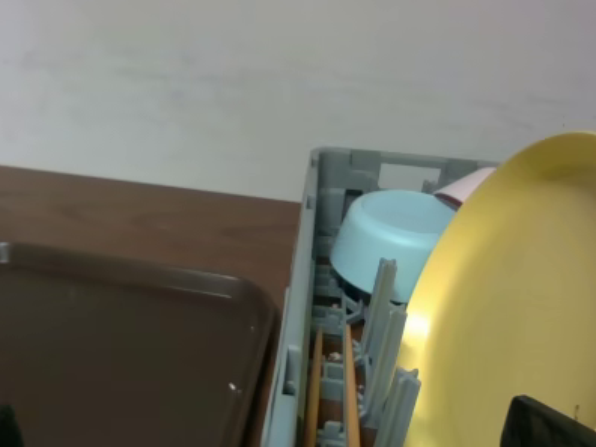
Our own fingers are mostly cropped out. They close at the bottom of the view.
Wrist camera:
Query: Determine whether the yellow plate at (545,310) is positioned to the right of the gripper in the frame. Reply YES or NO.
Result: YES
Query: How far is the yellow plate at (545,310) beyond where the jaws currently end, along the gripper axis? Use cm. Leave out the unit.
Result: 12.0
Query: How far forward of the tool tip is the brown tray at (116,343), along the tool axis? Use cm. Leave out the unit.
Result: 23.5
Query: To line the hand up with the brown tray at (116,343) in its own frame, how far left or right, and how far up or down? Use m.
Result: left 0.102, then down 0.135
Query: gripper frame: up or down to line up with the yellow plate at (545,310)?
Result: down
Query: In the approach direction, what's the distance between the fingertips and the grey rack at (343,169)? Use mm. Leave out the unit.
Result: 399
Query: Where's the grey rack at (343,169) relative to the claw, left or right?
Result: right
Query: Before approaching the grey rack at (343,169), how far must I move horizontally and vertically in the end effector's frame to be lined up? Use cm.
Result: right 8.7, then down 4.2
